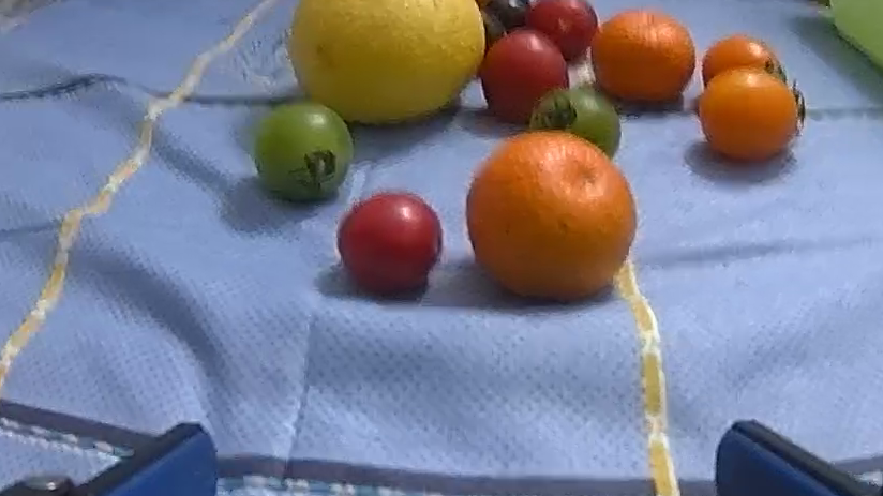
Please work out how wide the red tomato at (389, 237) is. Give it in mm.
Around 26 mm, I'd say.
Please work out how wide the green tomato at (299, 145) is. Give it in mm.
Around 29 mm, I'd say.
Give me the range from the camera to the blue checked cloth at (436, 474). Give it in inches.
Approximately 6.2 in.
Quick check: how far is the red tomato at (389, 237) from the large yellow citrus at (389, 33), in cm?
Straight line: 8.4 cm.
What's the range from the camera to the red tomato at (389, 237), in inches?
Roughly 7.6 in.
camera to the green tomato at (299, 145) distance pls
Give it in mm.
Looks like 223 mm.
